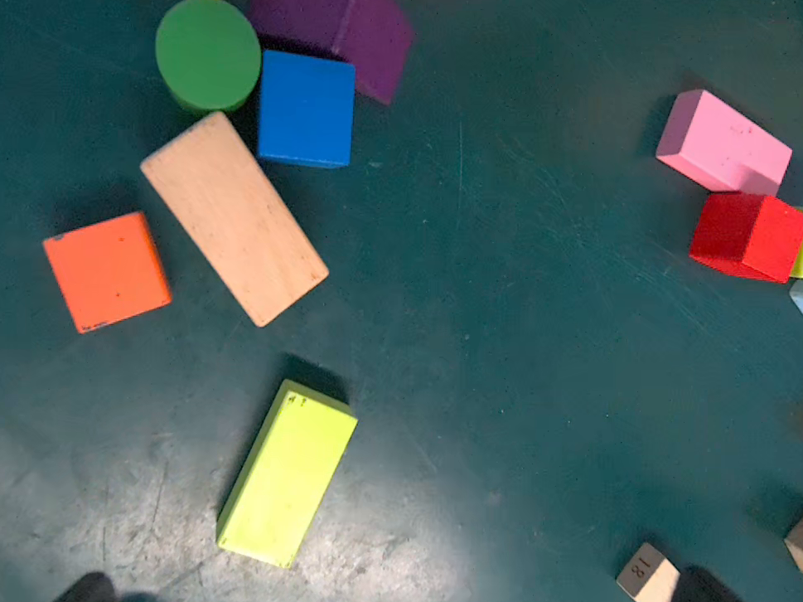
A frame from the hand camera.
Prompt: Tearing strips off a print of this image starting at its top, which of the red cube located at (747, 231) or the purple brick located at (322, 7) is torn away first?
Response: the purple brick

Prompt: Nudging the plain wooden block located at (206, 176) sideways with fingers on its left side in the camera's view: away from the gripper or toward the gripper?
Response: toward the gripper

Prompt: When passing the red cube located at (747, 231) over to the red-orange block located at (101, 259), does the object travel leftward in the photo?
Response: yes

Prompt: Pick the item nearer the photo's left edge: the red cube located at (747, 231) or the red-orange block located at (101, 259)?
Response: the red-orange block

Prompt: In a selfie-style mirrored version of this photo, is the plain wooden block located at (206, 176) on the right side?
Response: yes

